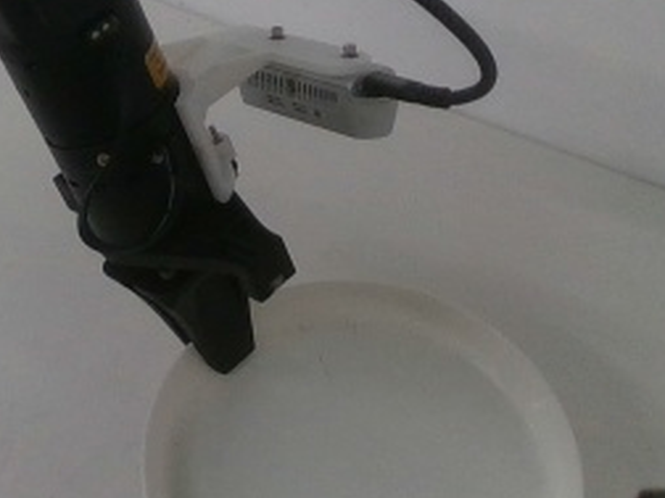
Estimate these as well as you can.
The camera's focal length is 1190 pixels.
Comparing how far pixel <11, 362> and pixel <83, 212> are from the camera, the farther is pixel <11, 362>.
Comparing pixel <344, 146> with pixel <412, 288>, the object at greater depth is pixel <344, 146>.
From the viewpoint of this photo, pixel <621, 401> is 60.0 cm away.
The camera sees pixel <497, 330> at a depth of 60.6 cm.
